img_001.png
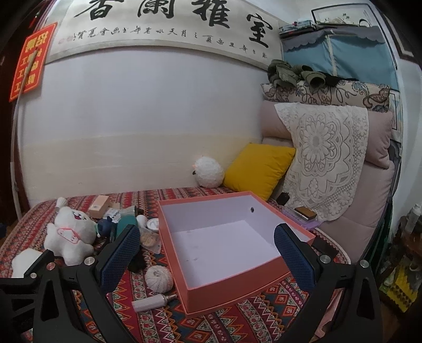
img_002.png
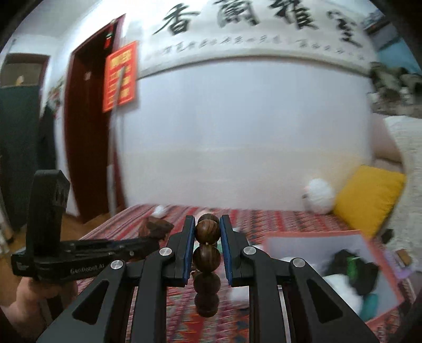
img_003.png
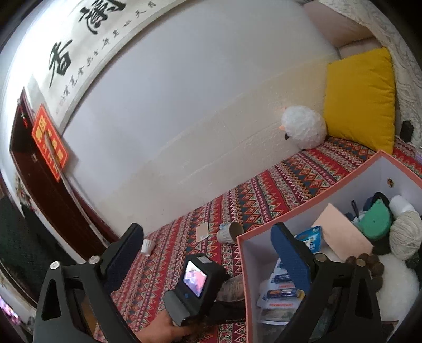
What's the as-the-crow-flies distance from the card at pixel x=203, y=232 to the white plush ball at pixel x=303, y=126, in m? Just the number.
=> 0.544
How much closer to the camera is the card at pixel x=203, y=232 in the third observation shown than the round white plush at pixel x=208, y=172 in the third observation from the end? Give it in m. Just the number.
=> 0.368
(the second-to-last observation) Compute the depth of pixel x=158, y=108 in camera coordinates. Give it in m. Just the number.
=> 0.899
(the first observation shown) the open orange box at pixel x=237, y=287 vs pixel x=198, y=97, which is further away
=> pixel x=198, y=97
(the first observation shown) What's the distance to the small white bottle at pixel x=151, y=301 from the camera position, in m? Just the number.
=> 0.258
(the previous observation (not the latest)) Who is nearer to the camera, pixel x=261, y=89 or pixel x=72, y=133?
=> pixel x=261, y=89
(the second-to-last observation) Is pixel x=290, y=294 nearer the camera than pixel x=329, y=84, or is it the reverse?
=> pixel x=290, y=294
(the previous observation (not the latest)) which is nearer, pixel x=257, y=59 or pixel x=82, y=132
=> pixel x=257, y=59
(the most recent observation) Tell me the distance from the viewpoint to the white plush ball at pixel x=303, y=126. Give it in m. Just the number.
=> 0.510
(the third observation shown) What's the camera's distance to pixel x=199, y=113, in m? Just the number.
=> 0.629
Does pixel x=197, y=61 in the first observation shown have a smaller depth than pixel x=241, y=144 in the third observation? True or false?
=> False
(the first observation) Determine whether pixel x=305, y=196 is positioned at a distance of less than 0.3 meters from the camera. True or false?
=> False
